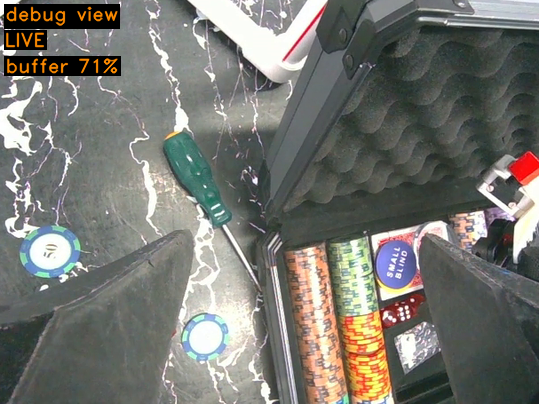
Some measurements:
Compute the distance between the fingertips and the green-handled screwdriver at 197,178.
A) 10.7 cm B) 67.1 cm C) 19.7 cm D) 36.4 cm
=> C) 19.7 cm
